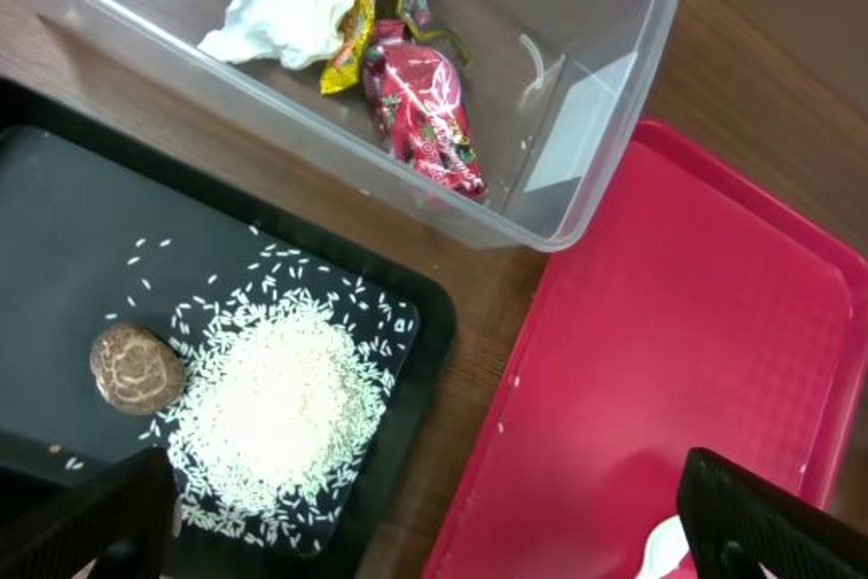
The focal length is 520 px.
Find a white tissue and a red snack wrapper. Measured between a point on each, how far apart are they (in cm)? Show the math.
White tissue: at (275, 29), depth ≈ 28.5 cm
Red snack wrapper: at (410, 78), depth ≈ 29.7 cm
Gap in the image plane ≈ 7.7 cm
Depth gap = 29.7 − 28.5 = 1.2 cm
Straight-line distance = √(gap in the image plane² + depth gap²) = √(7.7² + 1.2²) = 7.8 cm
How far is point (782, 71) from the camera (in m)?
0.43
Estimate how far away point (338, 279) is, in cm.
31.3
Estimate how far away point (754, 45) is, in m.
0.42
